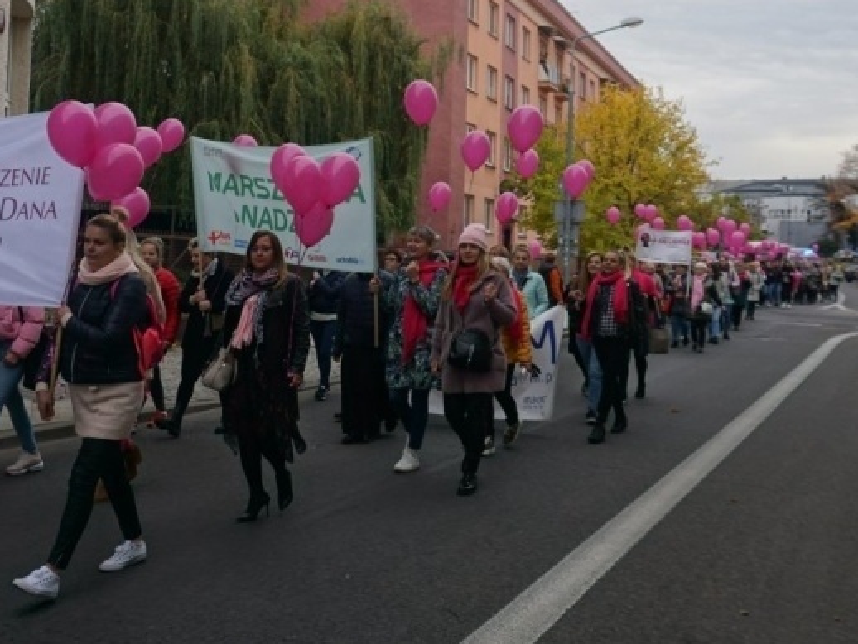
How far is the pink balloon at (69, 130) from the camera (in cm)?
592.2
